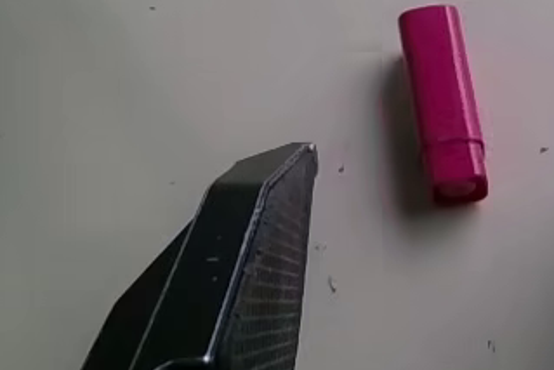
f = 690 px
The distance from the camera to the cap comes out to 0.100 meters.
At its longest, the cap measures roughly 0.031 meters.
